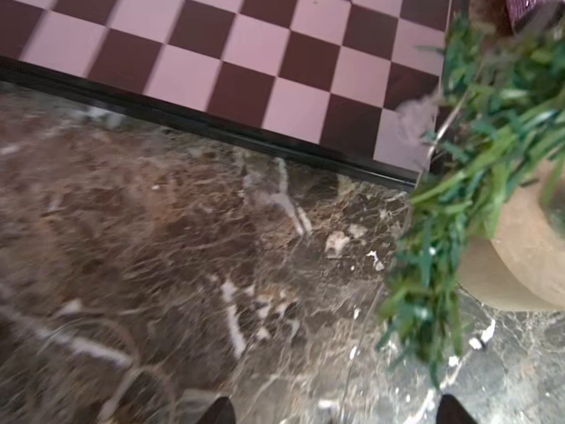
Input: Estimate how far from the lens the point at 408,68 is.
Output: about 200 mm
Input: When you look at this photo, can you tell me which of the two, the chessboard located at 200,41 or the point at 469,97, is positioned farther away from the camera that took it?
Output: the chessboard located at 200,41
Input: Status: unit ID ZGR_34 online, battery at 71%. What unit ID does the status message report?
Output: ZGR_34
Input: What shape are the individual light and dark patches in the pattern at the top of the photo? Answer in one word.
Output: Square
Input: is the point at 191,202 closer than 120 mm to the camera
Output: no
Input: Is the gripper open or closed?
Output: It is open.
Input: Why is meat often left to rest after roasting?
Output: So it keeps more of its juices.
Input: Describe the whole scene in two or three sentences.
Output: A brown marble-look surface with pale veins fills much of the view, with part of a checkered board along the top. On the right, green strands that look like an artificial plant hang beside a beige, rounded object. Two dark gripper tips show at the bottom edge.
